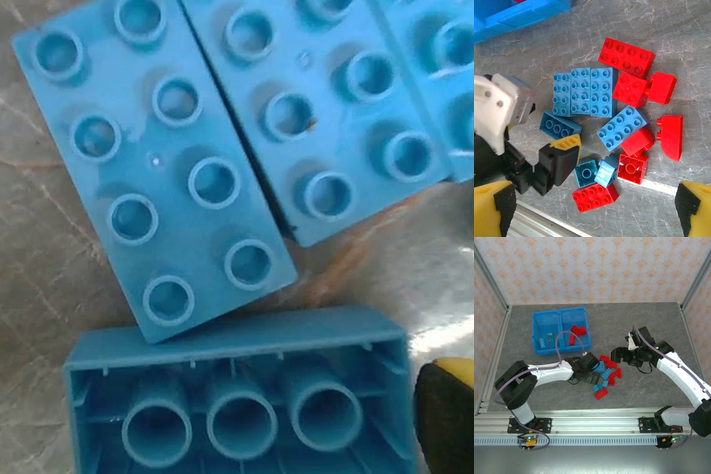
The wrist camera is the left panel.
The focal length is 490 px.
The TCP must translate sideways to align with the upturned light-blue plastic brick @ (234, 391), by 0.01 m to the right.
